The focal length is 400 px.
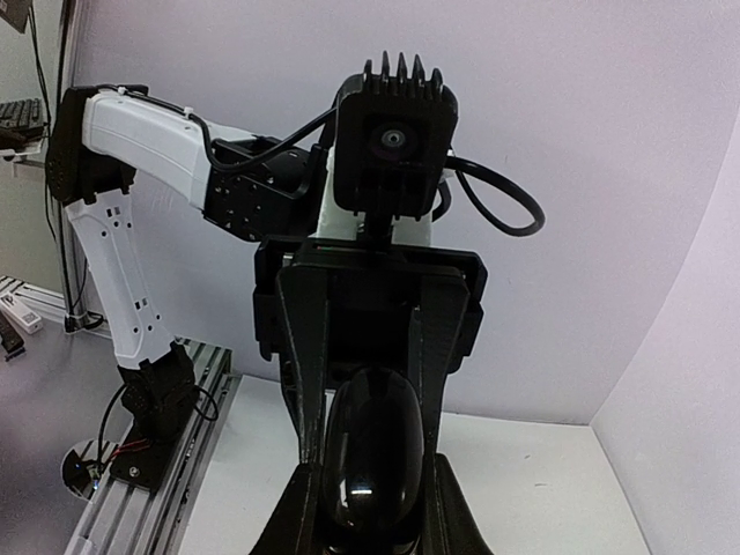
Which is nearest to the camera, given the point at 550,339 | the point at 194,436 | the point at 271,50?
the point at 271,50

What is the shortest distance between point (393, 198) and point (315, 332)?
5.8 centimetres

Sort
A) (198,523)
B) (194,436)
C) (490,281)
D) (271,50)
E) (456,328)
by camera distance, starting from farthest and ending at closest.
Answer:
(490,281) > (194,436) > (271,50) > (198,523) > (456,328)

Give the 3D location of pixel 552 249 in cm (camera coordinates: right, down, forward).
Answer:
(28.9, -4.5, 55.6)

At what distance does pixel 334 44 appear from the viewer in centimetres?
43.6

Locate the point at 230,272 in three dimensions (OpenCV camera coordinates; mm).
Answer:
(-201, -10, 587)

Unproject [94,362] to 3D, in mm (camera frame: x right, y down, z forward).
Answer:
(-451, 141, 556)

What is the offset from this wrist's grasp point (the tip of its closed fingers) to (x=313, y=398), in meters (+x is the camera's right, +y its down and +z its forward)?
(-0.014, -0.016, 0.024)

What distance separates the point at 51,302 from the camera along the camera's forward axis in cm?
63.9

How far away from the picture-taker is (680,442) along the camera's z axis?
0.474 meters

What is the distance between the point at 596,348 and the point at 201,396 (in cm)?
68.5

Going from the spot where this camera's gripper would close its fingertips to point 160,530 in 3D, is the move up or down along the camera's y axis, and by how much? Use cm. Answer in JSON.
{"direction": "down", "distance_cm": 24.3}

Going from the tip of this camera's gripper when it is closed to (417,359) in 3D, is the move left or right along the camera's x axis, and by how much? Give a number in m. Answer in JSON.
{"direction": "right", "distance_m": 0.020}

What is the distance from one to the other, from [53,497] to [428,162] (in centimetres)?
54.9

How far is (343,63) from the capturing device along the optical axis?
446 millimetres

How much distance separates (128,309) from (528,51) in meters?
0.575

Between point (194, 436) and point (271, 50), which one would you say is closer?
point (271, 50)

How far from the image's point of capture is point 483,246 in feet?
1.825

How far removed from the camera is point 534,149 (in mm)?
490

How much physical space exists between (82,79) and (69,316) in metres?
0.413

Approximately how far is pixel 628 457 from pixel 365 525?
781 mm

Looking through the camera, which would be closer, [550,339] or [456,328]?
[456,328]

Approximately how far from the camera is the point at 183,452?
0.470 m

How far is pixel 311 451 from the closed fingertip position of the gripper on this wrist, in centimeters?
1.8

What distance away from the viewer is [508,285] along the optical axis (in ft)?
1.917

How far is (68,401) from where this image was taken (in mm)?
470

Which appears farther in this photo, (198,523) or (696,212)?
(696,212)
